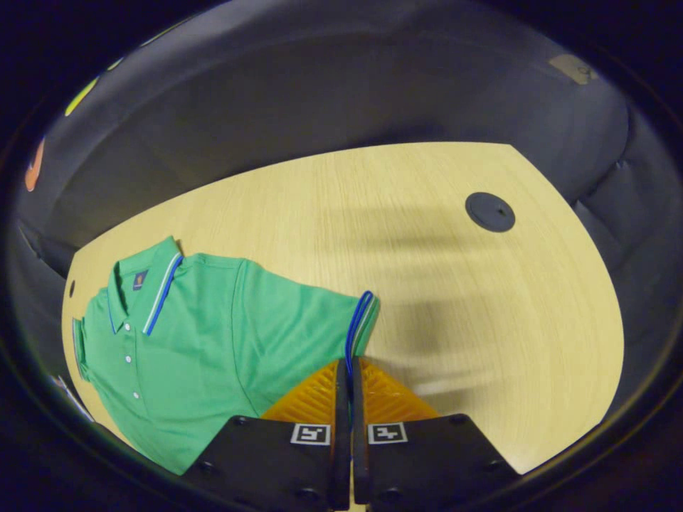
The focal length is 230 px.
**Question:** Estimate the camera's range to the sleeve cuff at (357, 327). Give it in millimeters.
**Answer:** 147

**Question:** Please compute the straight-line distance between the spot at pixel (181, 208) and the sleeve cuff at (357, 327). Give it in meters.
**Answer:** 0.294

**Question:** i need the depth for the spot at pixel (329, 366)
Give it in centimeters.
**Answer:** 12.5

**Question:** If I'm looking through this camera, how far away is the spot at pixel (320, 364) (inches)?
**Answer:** 5.5

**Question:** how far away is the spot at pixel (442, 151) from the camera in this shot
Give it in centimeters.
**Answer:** 25.0

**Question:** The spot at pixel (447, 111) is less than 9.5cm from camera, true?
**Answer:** no

